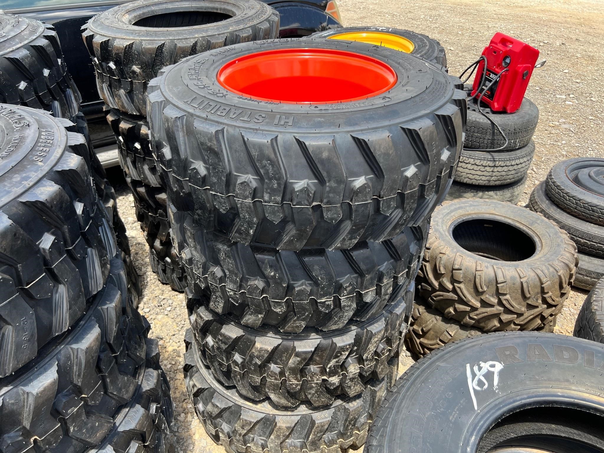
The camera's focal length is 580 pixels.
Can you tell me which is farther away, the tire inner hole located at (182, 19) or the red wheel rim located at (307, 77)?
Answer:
The tire inner hole is deeper.
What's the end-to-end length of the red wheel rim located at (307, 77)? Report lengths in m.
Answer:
Best guess, 0.49 metres.
